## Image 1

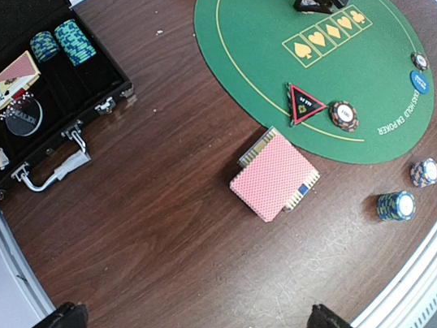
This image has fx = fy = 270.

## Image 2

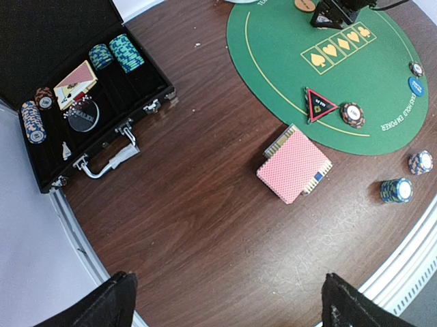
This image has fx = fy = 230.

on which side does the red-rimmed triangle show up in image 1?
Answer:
Right
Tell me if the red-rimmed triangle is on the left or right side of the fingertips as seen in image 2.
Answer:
Right
